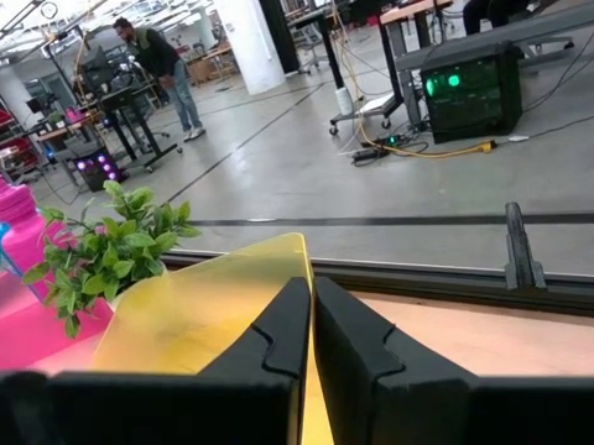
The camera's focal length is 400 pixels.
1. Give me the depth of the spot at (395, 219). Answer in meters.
2.226m
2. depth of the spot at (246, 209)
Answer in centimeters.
303.8cm
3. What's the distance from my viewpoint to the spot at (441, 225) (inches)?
80.2in
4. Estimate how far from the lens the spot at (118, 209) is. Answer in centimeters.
38.9cm
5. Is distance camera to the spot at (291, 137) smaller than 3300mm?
Nope
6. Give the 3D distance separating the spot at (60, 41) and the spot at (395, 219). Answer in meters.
5.208m
